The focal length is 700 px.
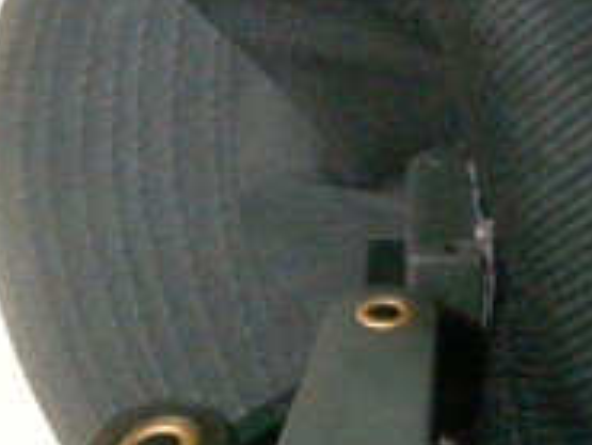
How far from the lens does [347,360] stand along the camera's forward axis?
0.073m

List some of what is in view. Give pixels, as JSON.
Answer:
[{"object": "brim", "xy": [145, 222]}]

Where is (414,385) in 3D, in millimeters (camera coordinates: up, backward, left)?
(-16, -69, -12)

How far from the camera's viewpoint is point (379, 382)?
0.070 meters

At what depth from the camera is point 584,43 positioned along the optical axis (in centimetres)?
5.1

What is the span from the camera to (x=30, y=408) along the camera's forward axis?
374mm

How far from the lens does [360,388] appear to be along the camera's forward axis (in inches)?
2.72

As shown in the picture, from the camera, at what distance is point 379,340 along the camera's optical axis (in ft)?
0.249

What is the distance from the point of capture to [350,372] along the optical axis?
0.072 meters

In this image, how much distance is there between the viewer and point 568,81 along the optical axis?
5.2 centimetres

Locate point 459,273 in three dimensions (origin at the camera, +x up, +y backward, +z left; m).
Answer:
(-0.006, -0.086, -0.021)
